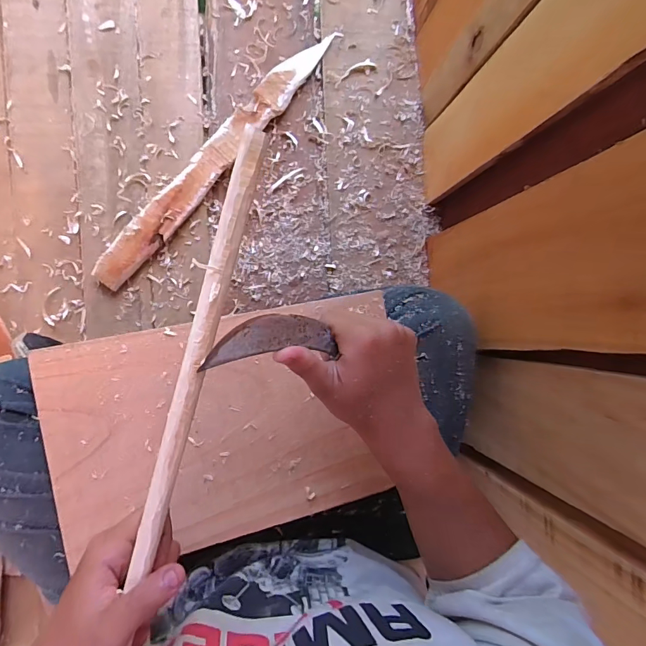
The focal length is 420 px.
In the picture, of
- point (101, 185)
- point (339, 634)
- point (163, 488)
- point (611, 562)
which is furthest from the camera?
point (101, 185)

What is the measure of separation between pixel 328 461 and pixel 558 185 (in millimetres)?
343

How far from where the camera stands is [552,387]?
401 millimetres

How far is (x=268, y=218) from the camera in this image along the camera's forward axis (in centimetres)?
63.2

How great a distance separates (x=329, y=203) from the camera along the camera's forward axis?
641mm

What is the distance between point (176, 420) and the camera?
0.232 meters

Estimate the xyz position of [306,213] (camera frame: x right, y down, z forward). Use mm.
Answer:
(-25, -169, 639)

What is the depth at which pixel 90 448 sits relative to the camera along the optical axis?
0.364 m

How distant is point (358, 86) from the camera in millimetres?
647

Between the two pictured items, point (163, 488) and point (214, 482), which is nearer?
point (163, 488)

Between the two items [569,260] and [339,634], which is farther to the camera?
[569,260]

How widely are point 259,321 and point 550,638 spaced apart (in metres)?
0.276

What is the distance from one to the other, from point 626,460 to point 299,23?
70.6 centimetres

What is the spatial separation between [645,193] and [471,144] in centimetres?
26.1

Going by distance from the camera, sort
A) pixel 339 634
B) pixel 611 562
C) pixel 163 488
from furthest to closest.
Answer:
pixel 611 562, pixel 339 634, pixel 163 488

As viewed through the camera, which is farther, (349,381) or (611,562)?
(611,562)

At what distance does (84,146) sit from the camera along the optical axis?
1.938ft

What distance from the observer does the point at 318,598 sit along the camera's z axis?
14.47 inches

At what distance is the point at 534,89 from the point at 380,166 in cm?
27.4

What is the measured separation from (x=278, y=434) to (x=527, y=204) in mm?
345

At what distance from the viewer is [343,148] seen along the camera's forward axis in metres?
0.642

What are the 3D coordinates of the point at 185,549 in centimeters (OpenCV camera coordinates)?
(-12.4, 20.5, 37.5)

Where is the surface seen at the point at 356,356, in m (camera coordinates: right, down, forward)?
(0.023, 0.023, 0.287)
